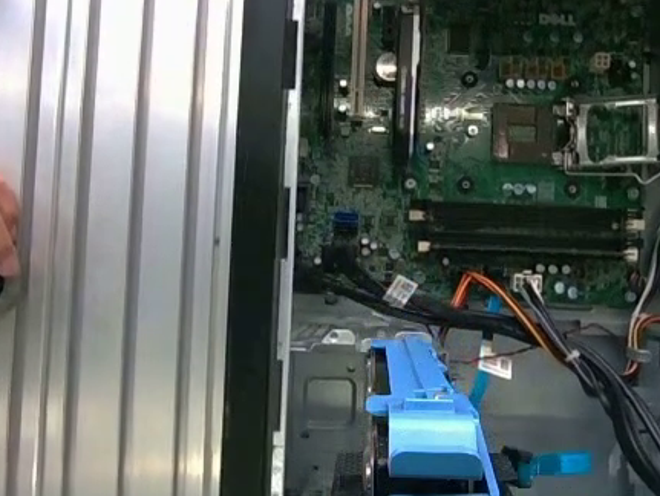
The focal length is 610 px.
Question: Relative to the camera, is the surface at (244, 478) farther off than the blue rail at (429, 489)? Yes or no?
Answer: yes

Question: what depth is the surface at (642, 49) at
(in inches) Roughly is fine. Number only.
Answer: 16

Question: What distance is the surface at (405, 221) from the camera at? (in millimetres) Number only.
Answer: 417

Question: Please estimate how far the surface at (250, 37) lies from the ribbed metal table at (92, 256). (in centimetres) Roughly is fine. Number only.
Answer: 25

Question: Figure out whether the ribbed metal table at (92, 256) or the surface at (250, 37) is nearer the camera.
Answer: surface at (250, 37)

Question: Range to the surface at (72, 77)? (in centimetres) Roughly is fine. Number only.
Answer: 46

